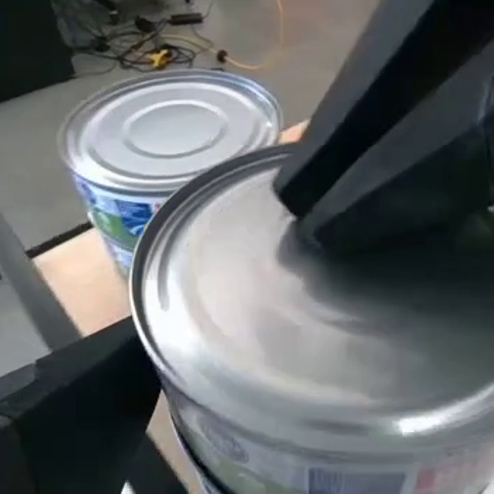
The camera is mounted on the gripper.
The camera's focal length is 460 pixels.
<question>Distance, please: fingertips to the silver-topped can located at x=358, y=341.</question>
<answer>32 millimeters</answer>
